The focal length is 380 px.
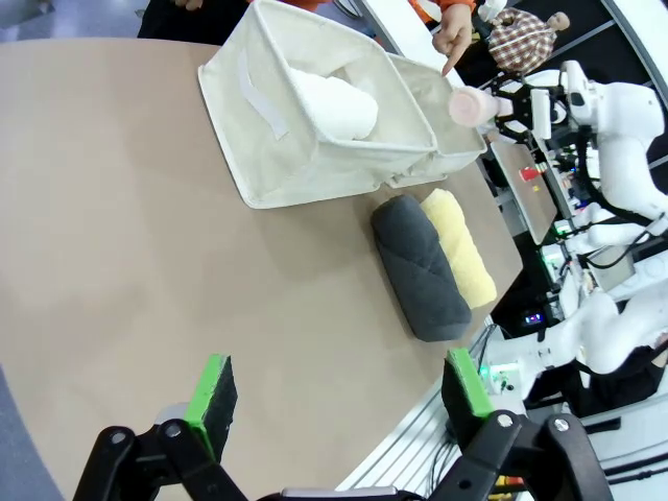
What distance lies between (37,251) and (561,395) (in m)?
2.944

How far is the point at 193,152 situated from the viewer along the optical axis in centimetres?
39.7

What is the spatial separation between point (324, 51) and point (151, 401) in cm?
51.5

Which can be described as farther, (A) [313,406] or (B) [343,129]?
(B) [343,129]

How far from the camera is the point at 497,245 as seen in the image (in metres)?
0.959

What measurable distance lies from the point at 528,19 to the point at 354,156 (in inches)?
134.28

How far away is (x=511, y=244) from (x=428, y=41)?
978 mm

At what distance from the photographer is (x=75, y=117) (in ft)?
0.996

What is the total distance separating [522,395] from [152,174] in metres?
1.053

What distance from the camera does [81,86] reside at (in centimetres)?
31.6

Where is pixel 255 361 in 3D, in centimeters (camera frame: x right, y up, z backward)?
(-7.8, -10.5, -36.2)

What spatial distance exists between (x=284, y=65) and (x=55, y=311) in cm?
31.0

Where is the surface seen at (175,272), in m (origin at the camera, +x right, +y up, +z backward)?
(-0.149, -0.016, -0.337)

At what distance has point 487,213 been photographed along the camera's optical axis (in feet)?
3.295

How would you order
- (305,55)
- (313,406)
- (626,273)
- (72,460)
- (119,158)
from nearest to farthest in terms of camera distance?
(72,460) → (119,158) → (313,406) → (305,55) → (626,273)

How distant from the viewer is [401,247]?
0.525 metres

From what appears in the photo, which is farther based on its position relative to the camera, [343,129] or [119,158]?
[343,129]

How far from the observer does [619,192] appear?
19.92 inches

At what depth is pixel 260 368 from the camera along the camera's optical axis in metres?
0.363

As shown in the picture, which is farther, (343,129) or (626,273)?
(626,273)

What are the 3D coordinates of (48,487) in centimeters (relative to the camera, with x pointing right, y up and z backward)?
(-21.5, -17.5, -18.6)

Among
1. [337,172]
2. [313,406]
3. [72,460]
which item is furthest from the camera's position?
[337,172]

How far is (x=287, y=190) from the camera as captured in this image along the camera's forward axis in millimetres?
436
